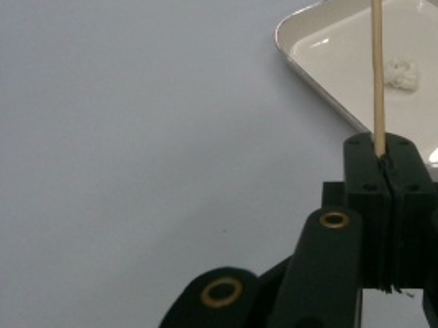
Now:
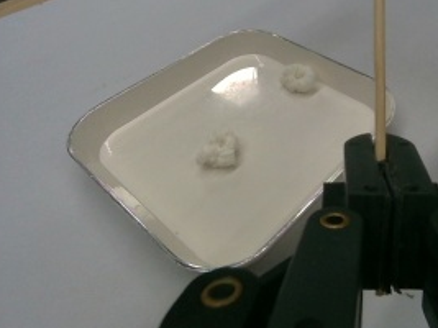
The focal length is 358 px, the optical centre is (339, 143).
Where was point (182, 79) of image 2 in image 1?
[356, 5]
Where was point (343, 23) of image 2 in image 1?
out of view
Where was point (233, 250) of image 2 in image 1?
hidden
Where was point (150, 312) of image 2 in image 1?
hidden
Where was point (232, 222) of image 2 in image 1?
[415, 135]
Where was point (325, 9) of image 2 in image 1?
out of view
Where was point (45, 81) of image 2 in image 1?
out of view
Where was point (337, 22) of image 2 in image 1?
out of view
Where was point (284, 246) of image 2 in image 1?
out of view
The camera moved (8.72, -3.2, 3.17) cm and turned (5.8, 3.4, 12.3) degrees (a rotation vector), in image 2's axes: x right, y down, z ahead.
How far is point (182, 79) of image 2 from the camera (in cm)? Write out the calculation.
Same point in image 1: (356, 5)
Lens distortion: small
Corrected for the turn = (356, 5) rotated by (-5.8, -3.4, -12.3) degrees = (310, 47)
Disparity in x = 310 - 182 = 128 px
Pixels from centre = 310 - 339 = -29 px
Depth = (focal length * move right - pixels from centre * move ahead) / disparity = (358 * 8.72 - (-29) * 3.17) / 128 = (3121.76 - (-91.93)) / 128 = 3213.69 / 128 = 25.1 cm
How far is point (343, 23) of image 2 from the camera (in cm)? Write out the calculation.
Same point in image 1: out of view, so can't triangulate
Estimated depth ≈ 31.1 cm
